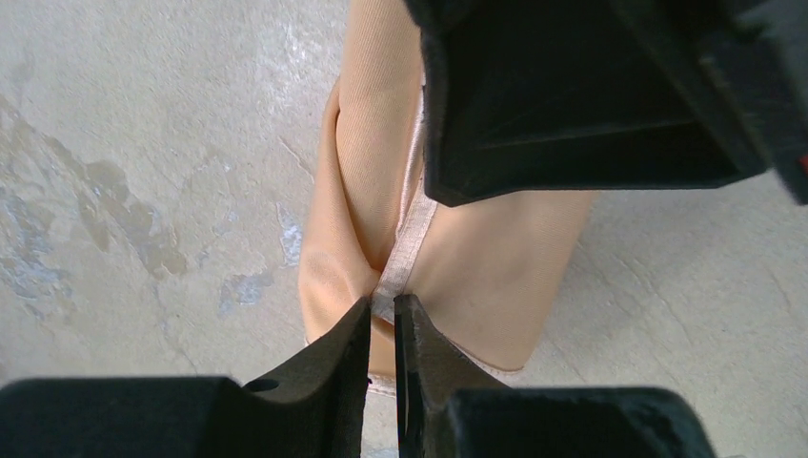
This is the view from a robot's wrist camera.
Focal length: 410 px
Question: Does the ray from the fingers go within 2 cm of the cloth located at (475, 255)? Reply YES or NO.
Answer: NO

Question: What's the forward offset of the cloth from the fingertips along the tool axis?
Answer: 0.8 cm

